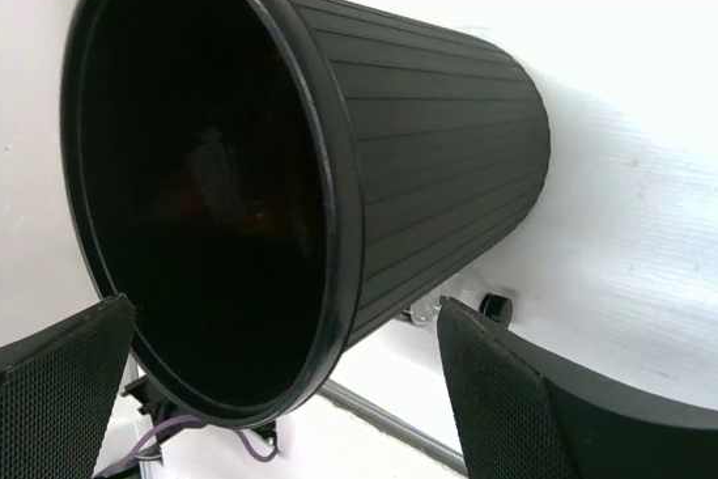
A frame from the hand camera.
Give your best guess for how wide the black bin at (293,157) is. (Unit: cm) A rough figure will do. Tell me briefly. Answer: Width-wise, the black bin at (293,157) comes in at 26 centimeters.
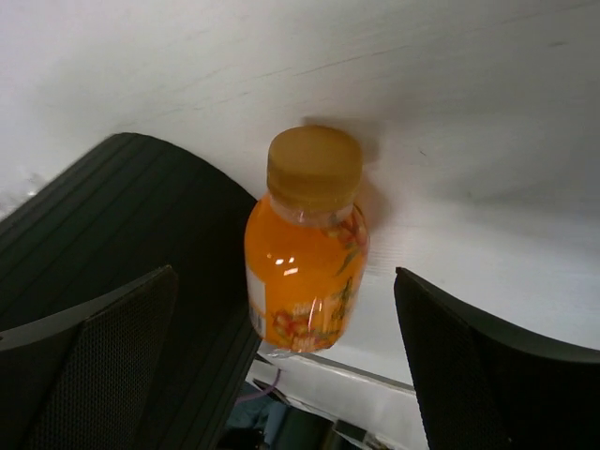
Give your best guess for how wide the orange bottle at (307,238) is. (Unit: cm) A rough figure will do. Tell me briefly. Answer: Width-wise, the orange bottle at (307,238) comes in at 6 centimeters.
